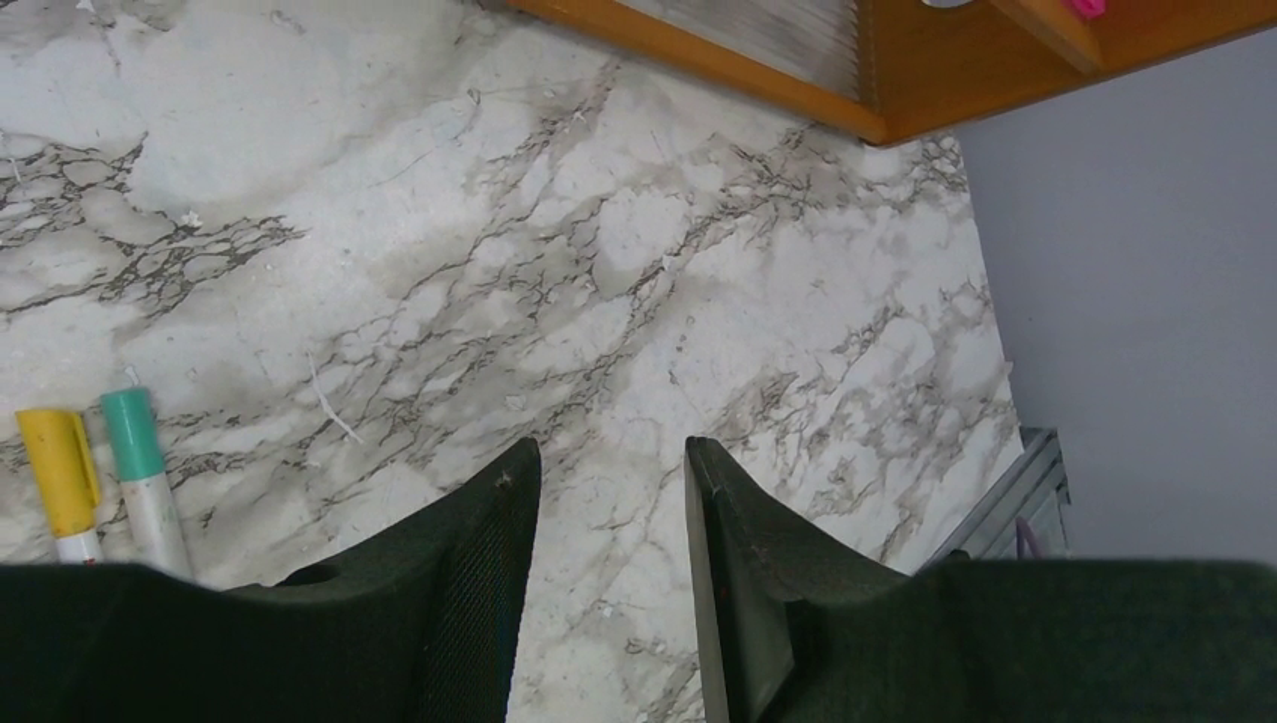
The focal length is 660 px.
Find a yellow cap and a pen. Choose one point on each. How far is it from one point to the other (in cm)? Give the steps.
Yellow cap: pixel (54, 440), depth ≈ 20.5 cm
Pen: pixel (125, 405), depth ≈ 21.7 cm
Offset in the image plane ≈ 1.7 cm
Depth offset = 21.7 − 20.5 = 1.2 cm
Total distance = √(offset in the image plane² + depth offset²) = √(1.7² + 1.2²) = 2.1 cm
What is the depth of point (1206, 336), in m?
0.547
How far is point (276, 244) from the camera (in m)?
0.252
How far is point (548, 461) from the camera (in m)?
0.324
